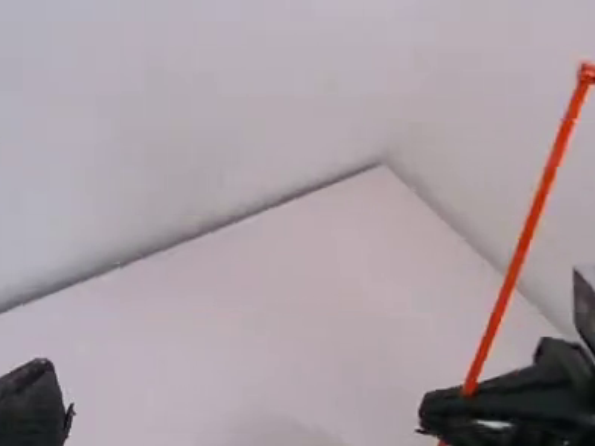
Work out how far the point at (460, 166) is from the camera's viewpoint. Use inches.
approx. 39.5 inches

Which of these is closer to the viewer: the point at (187, 322) or the point at (463, 308)?
the point at (187, 322)

Please determine how far apart the point at (481, 216) and the point at (463, 308) are. Use inches.
approx. 7.7 inches

If you measured straight from the point at (516, 73) to the point at (460, 166) with a ruler, what would you get in inches?
approx. 7.3 inches

Which is at a greater distance from the camera, the point at (252, 111) or the point at (481, 216)?
the point at (481, 216)

Tell me which of the point at (193, 75) and the point at (516, 73) is more distant from the lens.
the point at (516, 73)

